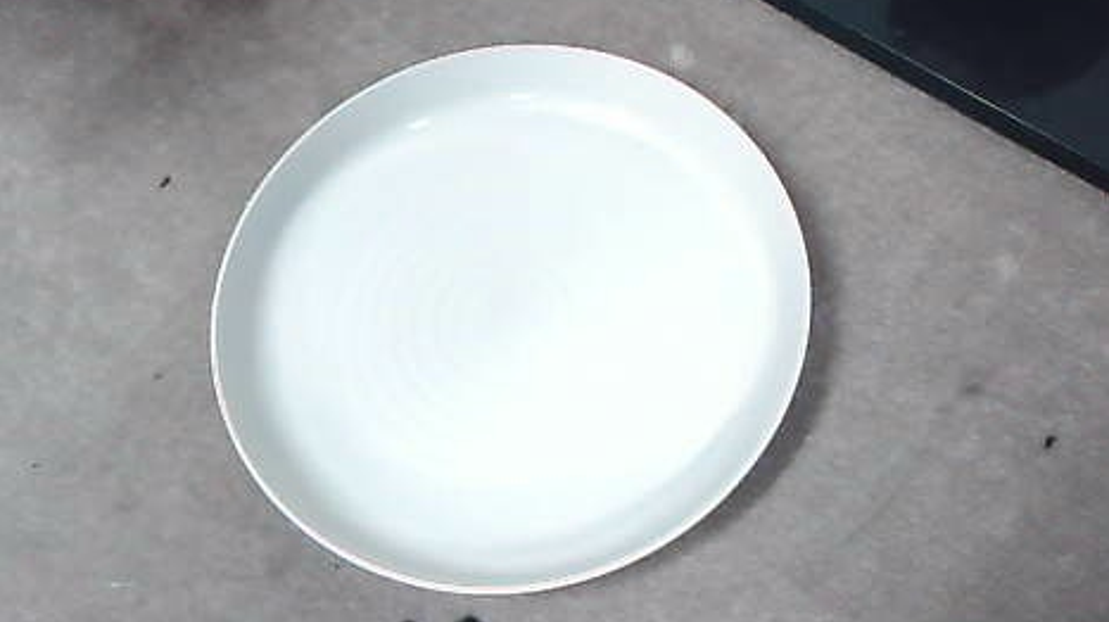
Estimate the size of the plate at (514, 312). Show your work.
True size ~ 18.5 cm
Edges: (212, 319), (808, 319)
Apparent size = 808 - 212 = 596 px
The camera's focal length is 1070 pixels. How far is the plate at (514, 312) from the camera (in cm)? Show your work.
Distance = focal length * true size / apparent size = 1070 * 18.5 / 596 = 33.2 cm
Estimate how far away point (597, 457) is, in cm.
32.3
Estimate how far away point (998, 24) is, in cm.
34.6
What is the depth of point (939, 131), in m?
0.341
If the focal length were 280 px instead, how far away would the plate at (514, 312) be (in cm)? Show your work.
Distance = focal length * true size / apparent size = 280 * 18.5 / 596 = 8.7 cm
